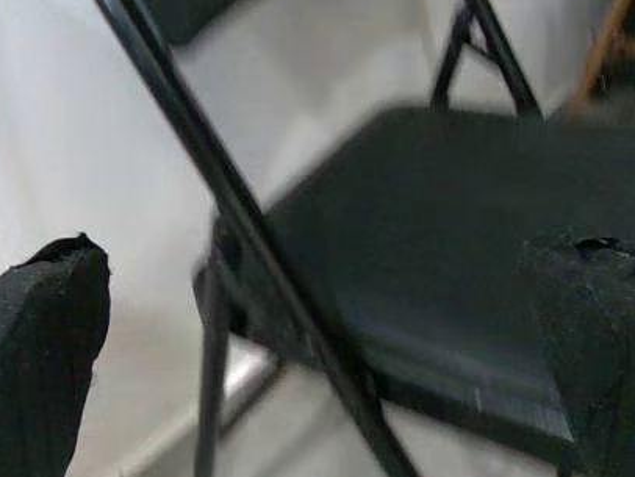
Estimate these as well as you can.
Input: Pixel 587,215 or pixel 68,387: which one is nearer the camera?
Output: pixel 68,387
Input: distance from camera to pixel 49,469? Measure in cm.
Output: 8.0
Input: What's the straight distance from pixel 587,215 over to pixel 68,387? Measure in cm.
Output: 49.3
Input: How do pixel 68,143 and pixel 50,291 compare, which is closer to the camera?
Output: pixel 50,291
Input: Distance of pixel 91,354 from the lens? Measure in cm.
Output: 9.4
Input: What distance separates pixel 50,291 from pixel 385,424? Measure in cm.
Output: 38.0
